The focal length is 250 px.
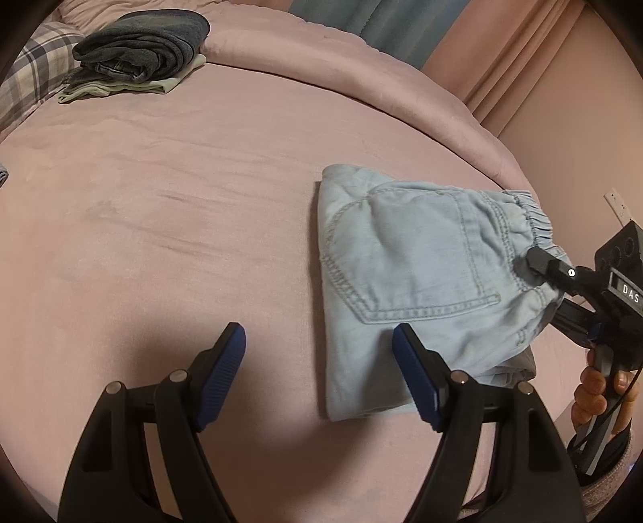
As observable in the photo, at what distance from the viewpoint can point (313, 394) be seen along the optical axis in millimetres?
121

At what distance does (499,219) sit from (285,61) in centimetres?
46.2

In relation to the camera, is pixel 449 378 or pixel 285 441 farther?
pixel 285 441

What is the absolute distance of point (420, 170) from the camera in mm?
362

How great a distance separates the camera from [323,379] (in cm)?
12.9

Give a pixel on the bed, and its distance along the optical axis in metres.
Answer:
(181, 193), 0.161 metres

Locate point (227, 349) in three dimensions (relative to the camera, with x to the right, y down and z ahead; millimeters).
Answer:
(-37, 34, 88)

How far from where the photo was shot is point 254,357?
0.12 metres

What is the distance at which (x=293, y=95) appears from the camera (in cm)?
34.9

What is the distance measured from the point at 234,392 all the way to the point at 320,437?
0.05 metres

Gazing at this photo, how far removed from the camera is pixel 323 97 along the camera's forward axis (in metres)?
0.39

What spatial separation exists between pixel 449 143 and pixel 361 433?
63.3 cm

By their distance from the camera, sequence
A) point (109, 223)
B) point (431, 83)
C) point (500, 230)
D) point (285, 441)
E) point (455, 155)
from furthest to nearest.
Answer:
point (431, 83) → point (455, 155) → point (500, 230) → point (109, 223) → point (285, 441)

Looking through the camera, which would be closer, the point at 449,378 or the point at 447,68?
the point at 449,378

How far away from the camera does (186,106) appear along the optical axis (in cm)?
23.1

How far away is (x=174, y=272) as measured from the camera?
13.0cm

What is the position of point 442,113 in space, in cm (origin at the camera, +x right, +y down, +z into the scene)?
(29.6, -36.3, 47.8)

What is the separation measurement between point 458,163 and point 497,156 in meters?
0.23
